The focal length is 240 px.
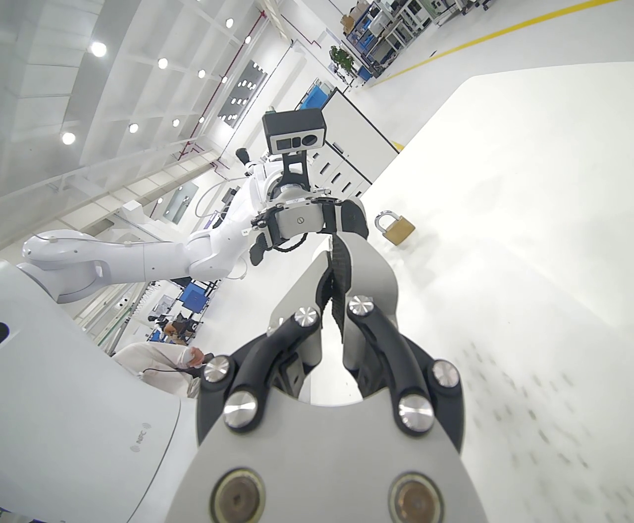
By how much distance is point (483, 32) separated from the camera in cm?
244.0

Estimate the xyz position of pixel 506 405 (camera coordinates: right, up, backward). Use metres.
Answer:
(0.139, -0.116, -0.162)

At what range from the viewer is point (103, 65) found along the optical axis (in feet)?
8.992

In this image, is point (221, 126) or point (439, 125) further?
point (221, 126)

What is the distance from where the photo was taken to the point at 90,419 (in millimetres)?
281

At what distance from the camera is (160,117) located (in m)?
4.475

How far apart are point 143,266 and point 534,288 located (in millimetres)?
643

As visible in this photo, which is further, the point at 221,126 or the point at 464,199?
the point at 221,126

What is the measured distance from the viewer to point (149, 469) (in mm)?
282

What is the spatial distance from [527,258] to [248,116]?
257.73 inches

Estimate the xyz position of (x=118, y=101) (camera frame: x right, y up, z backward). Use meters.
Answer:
(-3.106, 2.269, -3.421)

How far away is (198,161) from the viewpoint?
562.1 cm

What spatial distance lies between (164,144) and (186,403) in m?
6.149

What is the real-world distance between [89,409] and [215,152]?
21.127 ft

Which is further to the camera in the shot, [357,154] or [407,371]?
[357,154]

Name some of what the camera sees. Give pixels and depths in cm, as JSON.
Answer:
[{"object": "brass padlock", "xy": [396, 229], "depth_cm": 38.4}]

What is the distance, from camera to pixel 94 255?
460 millimetres

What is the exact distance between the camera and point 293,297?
97mm
